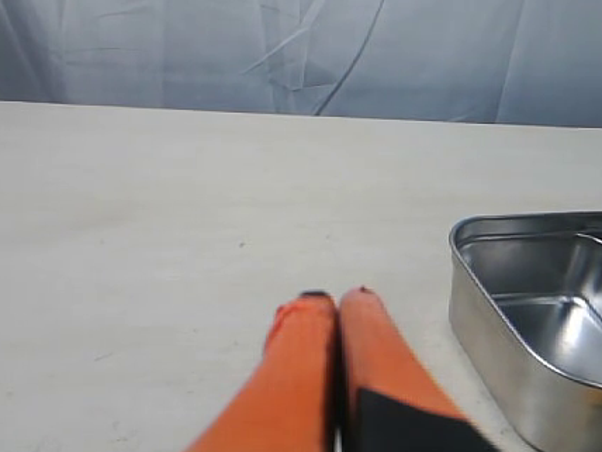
Q: Q: distance between the steel lunch box located at [540, 389] and point [76, 41]?
A: About 57 cm.
Q: From point [234, 421], how far is point [114, 351]?
A: approx 34 cm
Q: What depth would a depth sensor at the camera report for the steel lunch box located at [540, 389]?
A: Maybe 35 cm.
Q: What distance is there between point [225, 348] and point [559, 95]?
A: Estimated: 58 cm.
Q: How far does the camera sit from point [393, 107]?
A: Maybe 80 cm.
Q: Distance of point [114, 351] from camera < 65 cm?
A: yes
